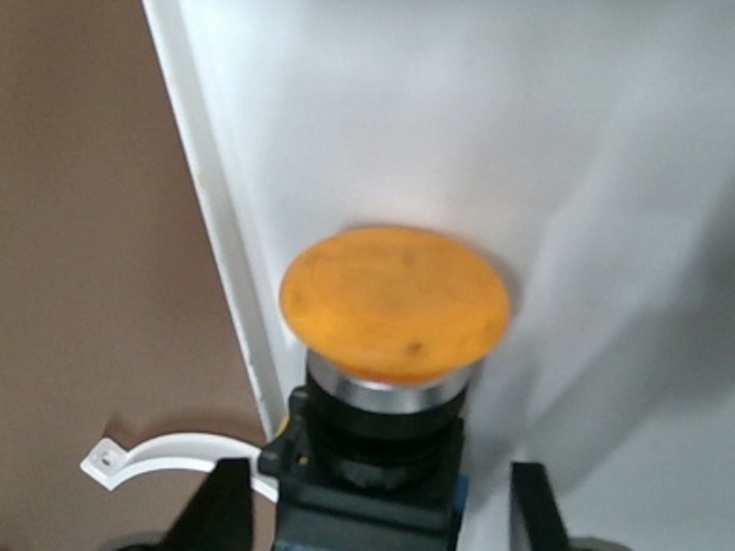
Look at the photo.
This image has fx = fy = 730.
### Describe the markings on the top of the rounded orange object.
Dark smudges and small spots

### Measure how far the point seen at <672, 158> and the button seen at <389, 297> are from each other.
5.5 centimeters

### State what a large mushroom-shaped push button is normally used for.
It is pressed by hand to operate a switch, such as starting or stopping a machine.

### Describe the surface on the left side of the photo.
A plain brown surface

